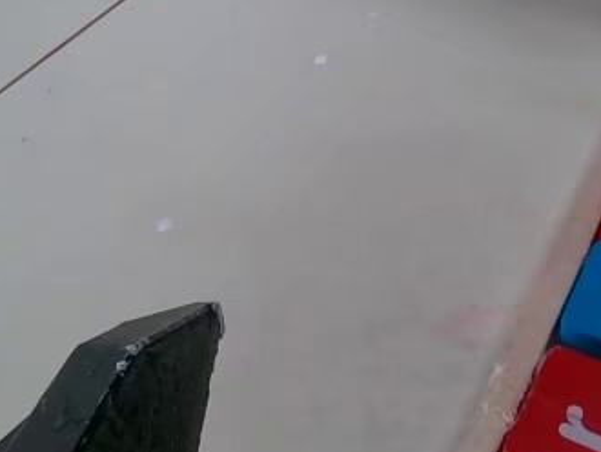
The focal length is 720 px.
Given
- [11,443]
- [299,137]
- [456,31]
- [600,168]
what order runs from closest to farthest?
1. [11,443]
2. [600,168]
3. [299,137]
4. [456,31]

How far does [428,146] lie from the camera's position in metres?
0.237

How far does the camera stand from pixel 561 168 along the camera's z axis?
22.1 centimetres

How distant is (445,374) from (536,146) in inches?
3.65

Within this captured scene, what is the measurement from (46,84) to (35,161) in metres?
0.046

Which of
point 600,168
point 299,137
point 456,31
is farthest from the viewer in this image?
point 456,31

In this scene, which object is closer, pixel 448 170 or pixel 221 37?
pixel 448 170

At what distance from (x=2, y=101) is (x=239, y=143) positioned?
99mm

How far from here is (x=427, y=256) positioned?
20.4 centimetres

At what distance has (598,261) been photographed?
0.180m

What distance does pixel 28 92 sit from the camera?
28.9 centimetres

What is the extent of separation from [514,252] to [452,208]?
0.025 metres

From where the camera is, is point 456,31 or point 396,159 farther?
point 456,31

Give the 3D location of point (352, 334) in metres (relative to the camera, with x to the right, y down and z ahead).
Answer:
(0.014, 0.029, 0.189)

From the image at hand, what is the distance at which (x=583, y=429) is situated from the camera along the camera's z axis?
0.148 metres

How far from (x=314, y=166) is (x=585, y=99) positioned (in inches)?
3.84

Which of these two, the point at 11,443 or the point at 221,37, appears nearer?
the point at 11,443

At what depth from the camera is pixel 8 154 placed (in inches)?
10.38

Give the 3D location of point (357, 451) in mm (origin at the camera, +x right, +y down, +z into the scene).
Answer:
(13, 53, 164)

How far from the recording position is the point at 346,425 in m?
0.170

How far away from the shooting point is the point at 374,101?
258mm

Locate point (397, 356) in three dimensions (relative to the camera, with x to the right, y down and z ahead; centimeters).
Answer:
(2.5, 3.4, 18.2)

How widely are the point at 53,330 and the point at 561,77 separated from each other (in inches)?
7.37
